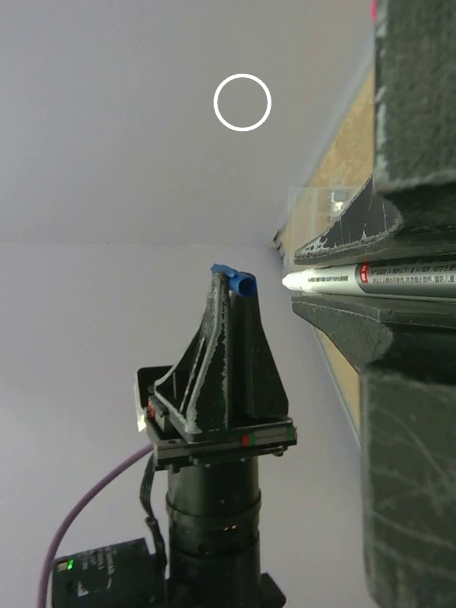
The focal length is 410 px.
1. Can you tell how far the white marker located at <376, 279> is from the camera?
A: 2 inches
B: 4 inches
B
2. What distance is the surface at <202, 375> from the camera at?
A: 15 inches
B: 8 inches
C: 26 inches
B
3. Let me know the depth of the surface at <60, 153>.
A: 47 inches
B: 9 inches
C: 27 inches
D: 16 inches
C
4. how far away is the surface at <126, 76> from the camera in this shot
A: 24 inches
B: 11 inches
A
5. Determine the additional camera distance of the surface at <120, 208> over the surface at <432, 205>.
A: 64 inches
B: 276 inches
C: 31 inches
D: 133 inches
C
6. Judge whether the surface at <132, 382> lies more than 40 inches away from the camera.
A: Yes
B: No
B
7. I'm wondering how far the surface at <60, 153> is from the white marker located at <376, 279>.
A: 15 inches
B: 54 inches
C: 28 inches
C
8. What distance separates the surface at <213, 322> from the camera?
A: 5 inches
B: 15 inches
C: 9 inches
C
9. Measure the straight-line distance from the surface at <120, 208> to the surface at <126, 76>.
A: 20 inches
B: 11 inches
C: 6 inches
B
